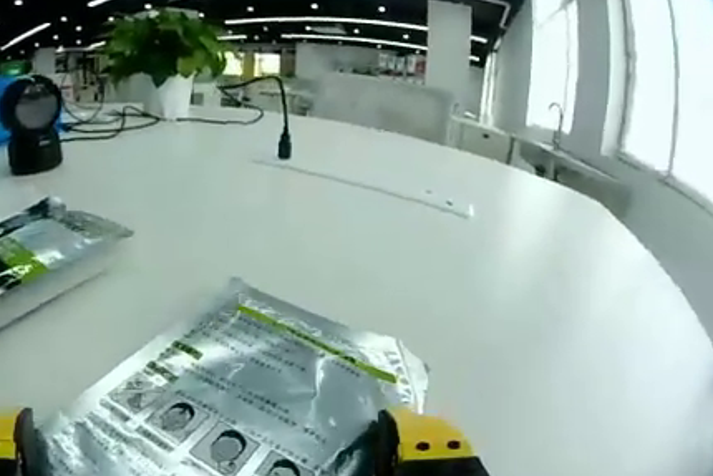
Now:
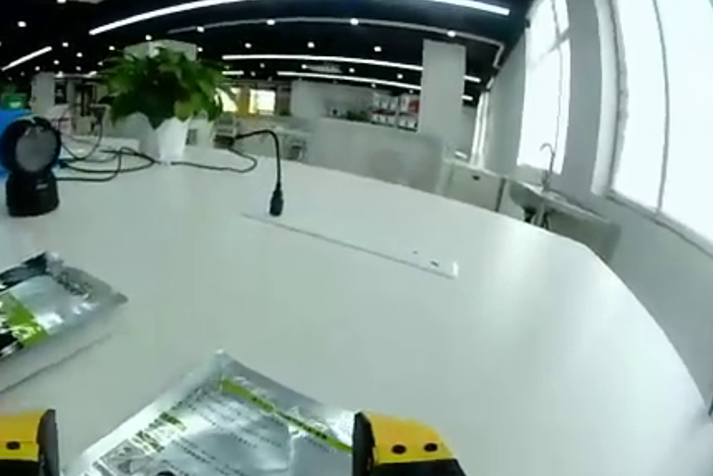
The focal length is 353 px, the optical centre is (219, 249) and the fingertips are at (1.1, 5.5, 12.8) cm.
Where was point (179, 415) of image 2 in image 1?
[193, 342]
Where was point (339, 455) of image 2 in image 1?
[370, 379]
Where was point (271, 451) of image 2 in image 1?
[297, 375]
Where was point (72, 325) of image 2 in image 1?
[73, 260]
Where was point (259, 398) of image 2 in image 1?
[279, 322]
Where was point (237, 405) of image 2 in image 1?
[256, 329]
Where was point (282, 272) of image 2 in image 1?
[295, 208]
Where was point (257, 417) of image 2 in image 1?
[279, 340]
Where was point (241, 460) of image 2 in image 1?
[265, 386]
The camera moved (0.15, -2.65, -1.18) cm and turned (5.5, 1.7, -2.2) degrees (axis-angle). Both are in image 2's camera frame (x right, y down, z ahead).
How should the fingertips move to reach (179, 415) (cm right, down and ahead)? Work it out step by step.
Match in image 1: (193, 342)
Lens distortion: too large to triangulate
Depth ≈ 15.7 cm
Right of the camera ≈ -1.9 cm
Down from the camera ≈ 8.1 cm
From the fingertips = (right, down, depth) - fingertips = (-1.9, 8.1, 15.7) - (1.1, 5.5, 12.8) = (-3.0, 2.6, 2.9) cm
Would the fingertips close on that exact spot? no
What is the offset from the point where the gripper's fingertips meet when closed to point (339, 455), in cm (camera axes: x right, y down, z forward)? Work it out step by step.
Match in image 1: (370, 379)
Lens distortion: too large to triangulate
Depth ≈ 13.5 cm
Right of the camera ≈ 5.5 cm
Down from the camera ≈ 9.5 cm
From the fingertips = (right, down, depth) - fingertips = (5.5, 9.5, 13.5) - (1.1, 5.5, 12.8) = (4.4, 4.0, 0.7) cm
Would the fingertips close on that exact spot? no
